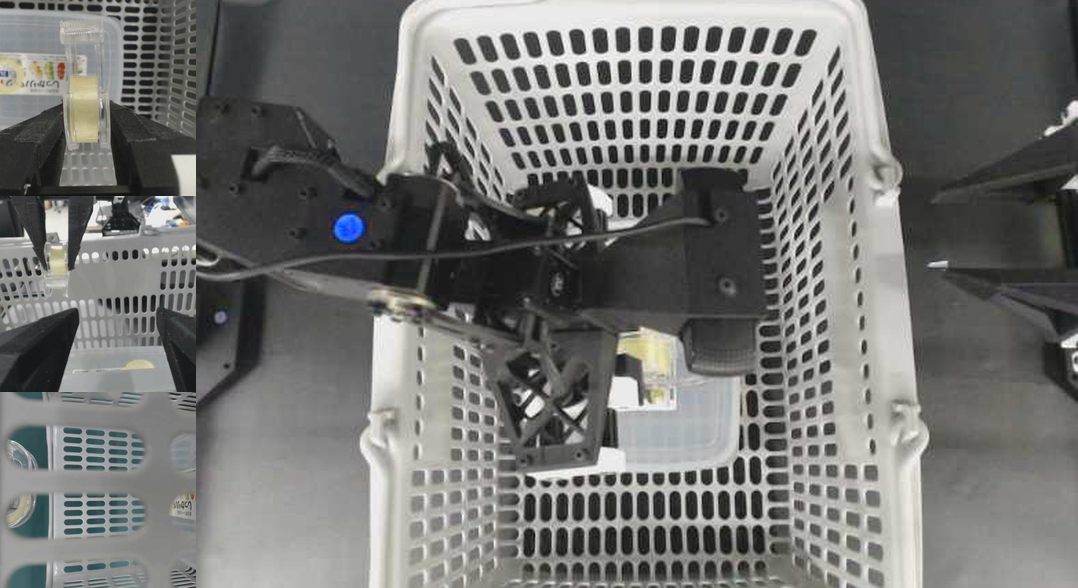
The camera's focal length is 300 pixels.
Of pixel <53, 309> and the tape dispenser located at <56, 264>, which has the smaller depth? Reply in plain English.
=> The nearer one is the tape dispenser located at <56, 264>.
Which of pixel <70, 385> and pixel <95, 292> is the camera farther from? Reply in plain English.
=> Pixel <95, 292> is the farther one.
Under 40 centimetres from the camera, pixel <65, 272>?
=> Yes
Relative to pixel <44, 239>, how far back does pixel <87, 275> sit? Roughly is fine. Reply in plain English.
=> Roughly 14 centimetres farther from the camera.
